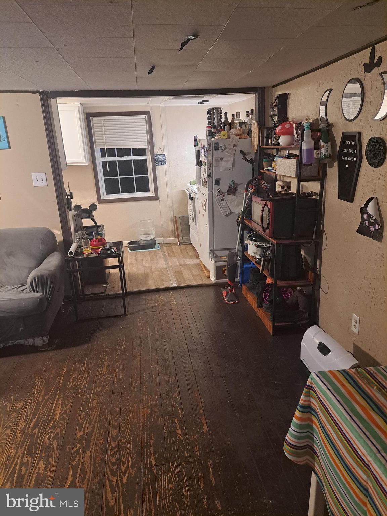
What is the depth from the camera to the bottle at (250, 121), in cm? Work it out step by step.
Edges: (253, 109), (248, 135)
Physical size across the line of sight ≈ 29.0 cm
Apparent size = √((253 - 248)² + (135 - 109)²) = 26 px
Focal length ≈ 360 px
Distance = focal length · physical size / apparent size = 360 · 29.0 / 26 = 401.5 cm
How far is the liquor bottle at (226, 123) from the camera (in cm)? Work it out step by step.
Edges: (226, 111), (226, 131)
Physical size across the line of sight ≈ 21.5 cm
Apparent size = 131 - 111 = 20 px
Distance = focal length · physical size / apparent size = 360 · 21.5 / 20 = 387.0 cm
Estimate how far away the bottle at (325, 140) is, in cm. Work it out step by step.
Edges: (324, 123), (326, 162)
Physical size across the line of sight ≈ 26.6 cm
Apparent size = √((326 - 324)² + (162 - 123)²) = 39 px
Distance = focal length · physical size / apparent size = 360 · 26.6 / 39 = 245.5 cm
